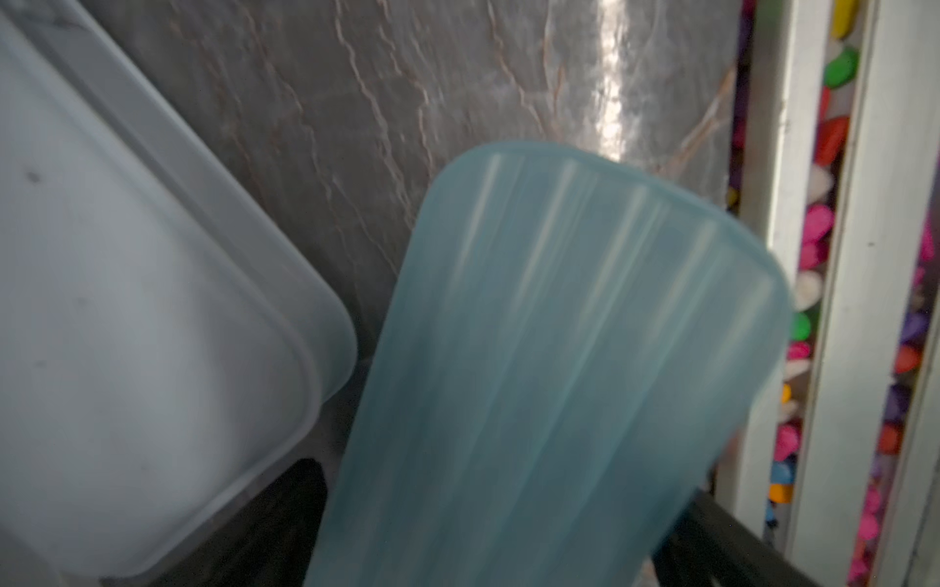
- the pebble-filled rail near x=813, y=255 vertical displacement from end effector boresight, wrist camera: up: 2 inches
